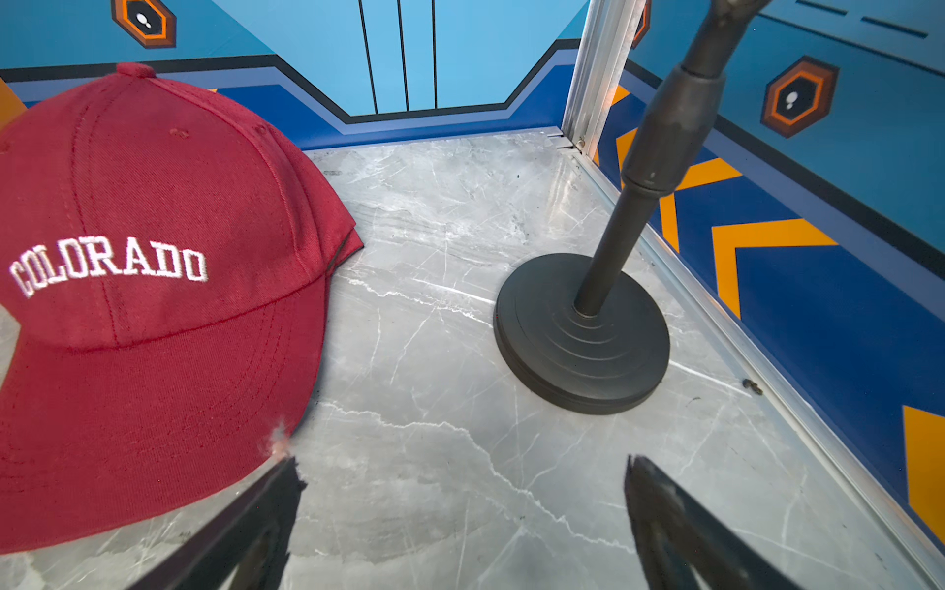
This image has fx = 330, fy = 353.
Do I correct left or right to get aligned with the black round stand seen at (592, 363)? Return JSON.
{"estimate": "right"}
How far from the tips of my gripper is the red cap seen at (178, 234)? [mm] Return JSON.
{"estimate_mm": 176}
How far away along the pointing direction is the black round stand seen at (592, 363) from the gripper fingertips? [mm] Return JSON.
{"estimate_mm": 97}
